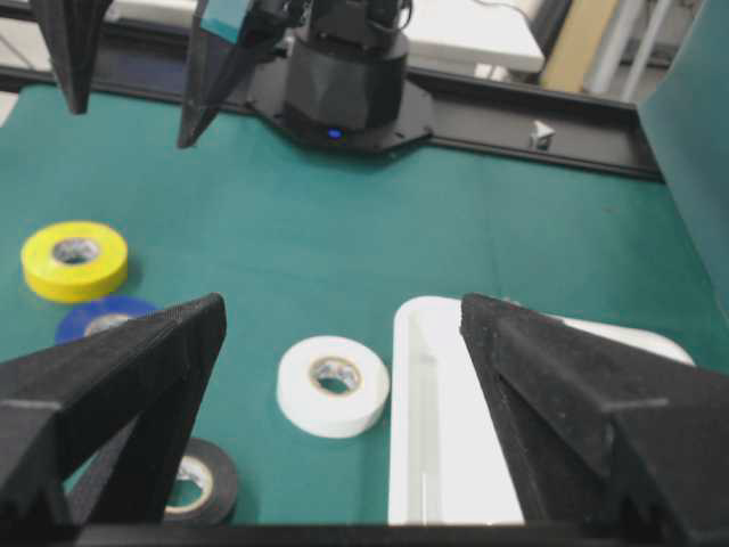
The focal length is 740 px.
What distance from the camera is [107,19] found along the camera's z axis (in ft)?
2.923

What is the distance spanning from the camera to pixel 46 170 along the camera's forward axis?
65.2 cm

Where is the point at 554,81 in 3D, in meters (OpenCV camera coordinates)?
(0.680, -0.713, 2.599)

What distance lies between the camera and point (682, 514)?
0.078 metres

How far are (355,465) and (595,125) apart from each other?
0.604 meters

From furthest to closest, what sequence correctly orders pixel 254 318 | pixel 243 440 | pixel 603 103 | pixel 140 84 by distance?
pixel 603 103 → pixel 140 84 → pixel 254 318 → pixel 243 440

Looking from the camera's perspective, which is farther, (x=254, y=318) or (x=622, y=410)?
(x=254, y=318)

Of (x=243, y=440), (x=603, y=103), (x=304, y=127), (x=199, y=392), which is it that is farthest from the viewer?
(x=603, y=103)

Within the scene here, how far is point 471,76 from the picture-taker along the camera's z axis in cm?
91.6

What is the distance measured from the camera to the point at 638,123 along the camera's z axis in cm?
91.5

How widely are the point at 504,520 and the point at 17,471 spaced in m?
0.407

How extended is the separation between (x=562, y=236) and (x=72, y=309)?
1.440ft

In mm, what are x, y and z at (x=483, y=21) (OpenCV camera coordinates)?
(211, -452, 1268)

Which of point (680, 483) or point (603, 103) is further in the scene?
point (603, 103)

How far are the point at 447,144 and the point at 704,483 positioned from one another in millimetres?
737

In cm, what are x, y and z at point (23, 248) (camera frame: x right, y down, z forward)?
(-24.7, -2.6, 54.1)

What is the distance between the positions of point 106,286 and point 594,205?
0.483m

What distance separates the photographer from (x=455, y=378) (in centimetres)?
53.3

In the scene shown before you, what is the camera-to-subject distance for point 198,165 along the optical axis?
27.37 inches

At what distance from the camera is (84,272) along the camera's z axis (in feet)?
1.748

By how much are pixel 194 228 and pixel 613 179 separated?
45.9cm

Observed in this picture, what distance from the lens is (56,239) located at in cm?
55.6

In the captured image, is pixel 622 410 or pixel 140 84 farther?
pixel 140 84
